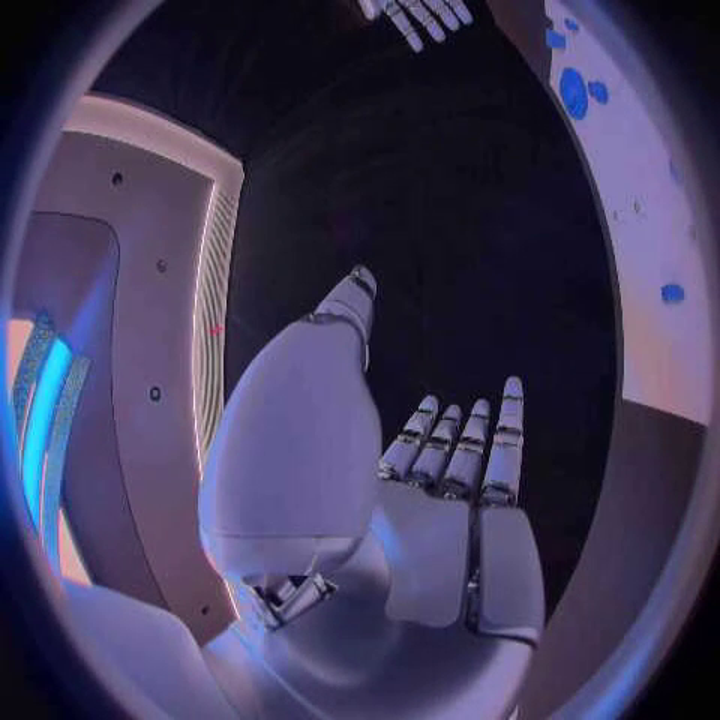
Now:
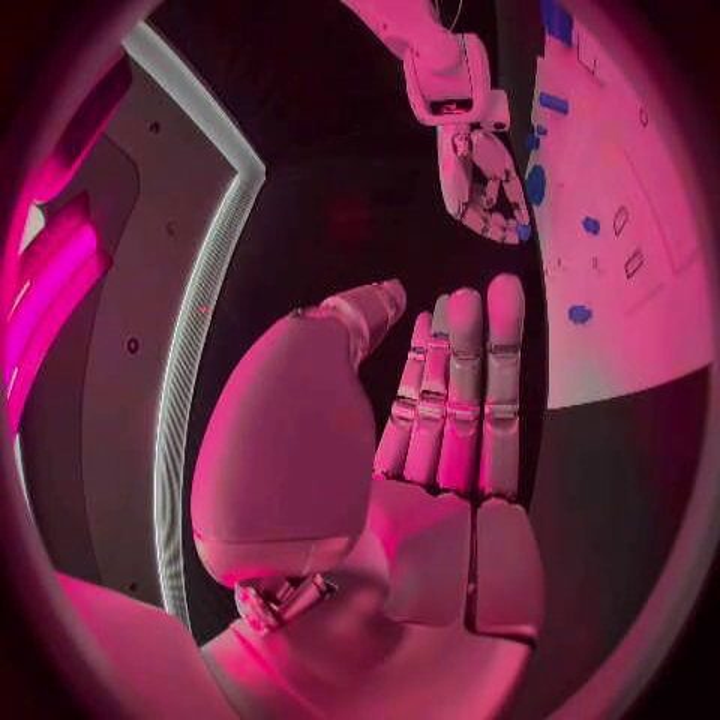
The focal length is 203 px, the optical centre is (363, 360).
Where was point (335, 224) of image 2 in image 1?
[326, 196]
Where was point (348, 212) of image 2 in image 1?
[338, 177]
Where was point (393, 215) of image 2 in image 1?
[389, 164]
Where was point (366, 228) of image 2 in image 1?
[361, 189]
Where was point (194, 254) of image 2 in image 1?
[191, 280]
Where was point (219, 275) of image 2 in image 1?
[222, 289]
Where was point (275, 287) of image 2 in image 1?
[278, 284]
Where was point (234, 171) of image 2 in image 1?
[210, 180]
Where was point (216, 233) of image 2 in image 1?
[209, 249]
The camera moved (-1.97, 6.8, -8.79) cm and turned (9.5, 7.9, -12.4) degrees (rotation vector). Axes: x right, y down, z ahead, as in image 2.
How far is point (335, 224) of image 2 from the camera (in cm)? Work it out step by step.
In image 1: (326, 196)
Lens distortion: too large to triangulate
Depth ≈ 92.4 cm
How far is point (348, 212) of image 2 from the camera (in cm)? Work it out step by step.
In image 1: (338, 177)
Lens distortion: too large to triangulate
Depth ≈ 90.7 cm
